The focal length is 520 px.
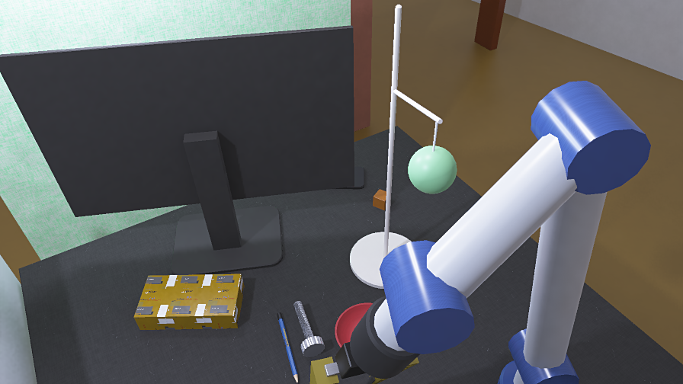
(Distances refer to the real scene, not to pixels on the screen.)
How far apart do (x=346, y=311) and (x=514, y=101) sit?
220.6 centimetres

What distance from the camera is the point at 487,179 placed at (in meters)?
2.321

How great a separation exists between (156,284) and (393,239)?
46.1 cm

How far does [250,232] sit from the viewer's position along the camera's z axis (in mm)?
1075

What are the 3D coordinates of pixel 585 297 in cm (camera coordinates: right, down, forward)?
(44.9, 19.4, 94.8)

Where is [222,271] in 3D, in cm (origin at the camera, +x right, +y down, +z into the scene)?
(-23.2, 15.5, 100.5)

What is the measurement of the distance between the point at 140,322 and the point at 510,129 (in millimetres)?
2147

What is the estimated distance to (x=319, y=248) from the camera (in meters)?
1.053

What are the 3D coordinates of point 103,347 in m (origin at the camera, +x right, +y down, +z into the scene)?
(-0.413, 0.269, 0.894)

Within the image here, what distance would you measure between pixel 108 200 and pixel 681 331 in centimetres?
180.5

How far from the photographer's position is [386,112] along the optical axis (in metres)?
2.739

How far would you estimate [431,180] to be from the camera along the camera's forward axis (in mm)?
668

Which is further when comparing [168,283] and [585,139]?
[168,283]

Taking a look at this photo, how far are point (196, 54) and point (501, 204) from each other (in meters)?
0.541

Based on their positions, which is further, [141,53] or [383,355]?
[141,53]

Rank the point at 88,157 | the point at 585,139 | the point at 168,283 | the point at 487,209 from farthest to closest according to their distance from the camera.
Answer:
the point at 168,283 > the point at 88,157 > the point at 487,209 > the point at 585,139

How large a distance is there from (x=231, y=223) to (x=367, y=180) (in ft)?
1.157

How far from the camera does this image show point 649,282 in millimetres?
1879

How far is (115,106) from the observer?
828 millimetres

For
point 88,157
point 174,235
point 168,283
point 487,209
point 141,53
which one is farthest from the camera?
point 174,235

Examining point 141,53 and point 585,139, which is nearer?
point 585,139

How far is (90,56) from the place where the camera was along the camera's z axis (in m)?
0.767

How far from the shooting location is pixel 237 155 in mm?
926
